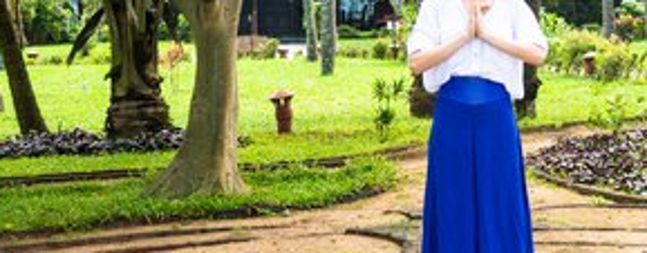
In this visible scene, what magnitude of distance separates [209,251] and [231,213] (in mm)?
1578

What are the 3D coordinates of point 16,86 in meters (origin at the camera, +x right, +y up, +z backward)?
(-3.13, 0.41, -17.85)

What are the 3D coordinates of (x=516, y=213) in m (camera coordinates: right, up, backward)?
(0.82, -0.37, -7.28)

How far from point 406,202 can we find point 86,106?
11.8 m

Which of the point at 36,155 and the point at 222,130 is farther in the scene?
the point at 36,155

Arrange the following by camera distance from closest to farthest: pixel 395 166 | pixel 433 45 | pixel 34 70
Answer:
pixel 433 45
pixel 395 166
pixel 34 70

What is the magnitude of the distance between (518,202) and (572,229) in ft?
12.6

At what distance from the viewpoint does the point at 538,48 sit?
7233 mm

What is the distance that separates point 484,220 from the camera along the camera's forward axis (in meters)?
7.24

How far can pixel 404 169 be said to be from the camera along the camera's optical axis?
15.0 meters

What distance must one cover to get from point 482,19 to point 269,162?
8.30m

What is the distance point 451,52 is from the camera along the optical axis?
23.5 ft

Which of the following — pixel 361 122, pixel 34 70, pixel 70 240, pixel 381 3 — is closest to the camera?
pixel 70 240

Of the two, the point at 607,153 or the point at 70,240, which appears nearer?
the point at 70,240

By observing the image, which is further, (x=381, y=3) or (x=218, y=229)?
(x=381, y=3)

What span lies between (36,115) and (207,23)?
19.7 feet

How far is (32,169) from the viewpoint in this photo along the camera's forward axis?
15.4 metres

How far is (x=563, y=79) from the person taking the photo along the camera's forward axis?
87.0 ft

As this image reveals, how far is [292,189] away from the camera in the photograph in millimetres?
13030

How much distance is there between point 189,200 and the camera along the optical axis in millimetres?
12143

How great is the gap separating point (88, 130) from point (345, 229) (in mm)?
8811

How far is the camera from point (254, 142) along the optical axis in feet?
58.0

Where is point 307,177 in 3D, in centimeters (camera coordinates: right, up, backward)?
(-12, -41, -1387)
